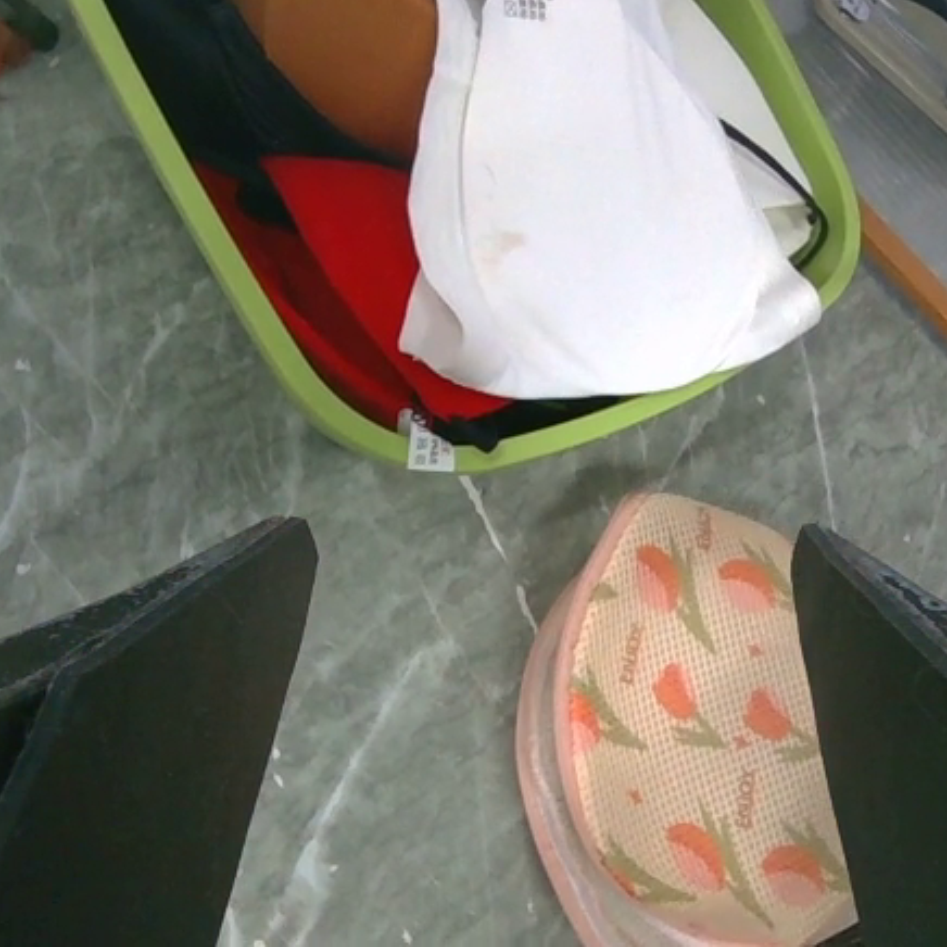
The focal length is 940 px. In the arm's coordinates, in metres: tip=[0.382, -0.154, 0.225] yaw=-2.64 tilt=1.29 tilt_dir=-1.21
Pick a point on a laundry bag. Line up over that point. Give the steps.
Laundry bag: pixel (663, 724)
Going straight down, the gripper lands at: (305, 676)
Error right in the picture ≈ 0.131 m
Error up in the picture ≈ -0.013 m
Picture right, in the arm's axes = (cos(yaw), sin(yaw)) = (cos(-2.64), sin(-2.64)) = (-0.877, -0.481)
Picture up, in the arm's axes = (-sin(yaw), cos(yaw)) = (0.481, -0.877)
Move = error right × picture right + error up × picture up = 0.131 × (-0.877, -0.481) + (-0.013) × (0.481, -0.877) = (-0.121, -0.052) m
Goal = tip + move = (0.382, -0.154) + (-0.121, -0.052) = (0.261, -0.206) m
Length of the move = √((-0.121)² + (-0.052)²) = 0.132 m
Lined up before the move (within 0.02 m)? 0.132 ≥ 0.02, so no
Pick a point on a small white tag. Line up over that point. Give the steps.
Small white tag: pixel (426, 452)
Going straight down, the gripper lands at: (305, 676)
Error right in the picture ≈ 0.016 m
Error up in the picture ≈ 0.060 m
Picture right, in the arm's axes = (cos(yaw), sin(yaw)) = (cos(-2.64), sin(-2.64)) = (-0.877, -0.481)
Picture up, in the arm's axes = (-sin(yaw), cos(yaw)) = (0.481, -0.877)
Move = error right × picture right + error up × picture up = 0.016 × (-0.877, -0.481) + 0.060 × (0.481, -0.877) = (0.015, -0.060) m
Goal = tip + move = (0.382, -0.154) + (0.015, -0.060) = (0.397, -0.214) m
Length of the move = √(0.015² + (-0.060)²) = 0.062 m
Lined up before the move (within 0.02 m)? 0.062 ≥ 0.02, so no
